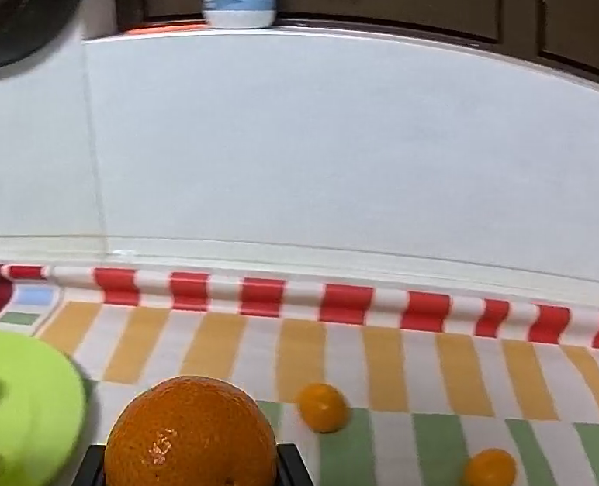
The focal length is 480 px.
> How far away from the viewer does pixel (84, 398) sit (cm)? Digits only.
28.4
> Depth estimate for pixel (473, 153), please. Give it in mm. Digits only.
391
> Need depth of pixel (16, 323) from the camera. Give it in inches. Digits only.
15.2
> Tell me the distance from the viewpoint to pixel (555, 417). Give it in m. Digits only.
0.334
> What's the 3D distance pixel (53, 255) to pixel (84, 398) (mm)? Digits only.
198
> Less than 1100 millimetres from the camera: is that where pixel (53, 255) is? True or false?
True
